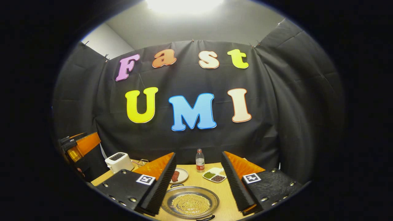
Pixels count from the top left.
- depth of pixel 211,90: 77.0 cm
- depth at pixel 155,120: 74.8 cm
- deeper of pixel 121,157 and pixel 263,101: Pixel 263,101
